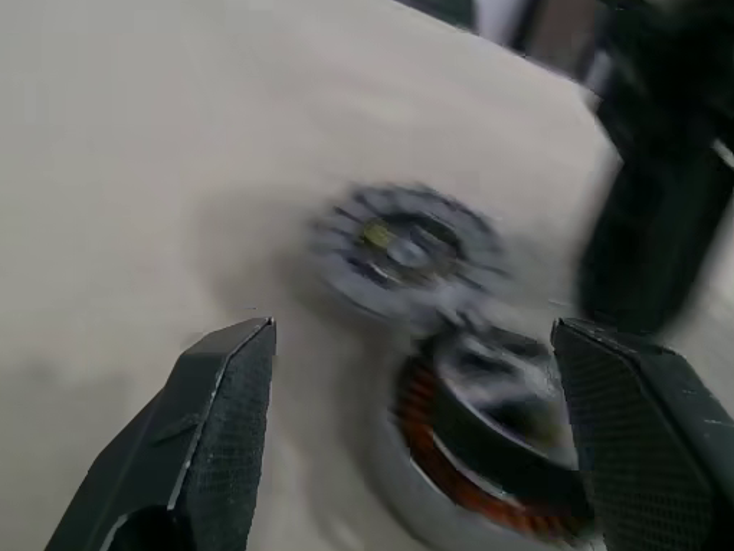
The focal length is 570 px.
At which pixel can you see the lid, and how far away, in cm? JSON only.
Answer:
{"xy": [406, 251], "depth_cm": 20.3}

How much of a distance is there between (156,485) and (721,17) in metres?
0.163

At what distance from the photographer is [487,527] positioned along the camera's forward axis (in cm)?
14.6

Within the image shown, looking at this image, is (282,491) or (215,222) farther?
(215,222)

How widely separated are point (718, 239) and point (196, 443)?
0.506 feet

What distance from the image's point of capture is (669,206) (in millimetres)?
154

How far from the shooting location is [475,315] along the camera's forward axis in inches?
7.12

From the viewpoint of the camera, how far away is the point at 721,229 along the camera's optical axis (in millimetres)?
158

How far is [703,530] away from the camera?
0.193 ft

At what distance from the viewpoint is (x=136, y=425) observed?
0.225 feet

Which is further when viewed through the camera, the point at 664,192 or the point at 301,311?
the point at 301,311

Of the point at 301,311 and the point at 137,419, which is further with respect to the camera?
the point at 301,311

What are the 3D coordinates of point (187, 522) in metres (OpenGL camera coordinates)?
(-0.019, -0.027, -0.060)

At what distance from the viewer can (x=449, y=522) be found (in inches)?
5.86

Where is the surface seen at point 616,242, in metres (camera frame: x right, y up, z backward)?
(0.072, 0.009, -0.164)

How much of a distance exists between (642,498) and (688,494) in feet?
0.033

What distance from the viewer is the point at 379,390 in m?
0.186
